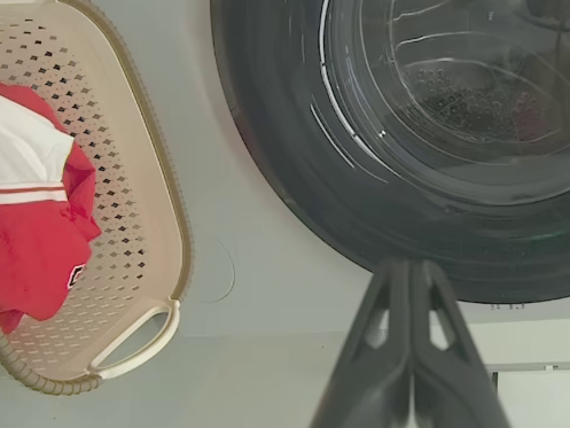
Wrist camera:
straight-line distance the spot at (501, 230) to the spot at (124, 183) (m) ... 0.357
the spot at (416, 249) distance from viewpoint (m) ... 0.521
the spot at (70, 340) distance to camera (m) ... 0.507
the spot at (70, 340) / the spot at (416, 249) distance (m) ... 0.308
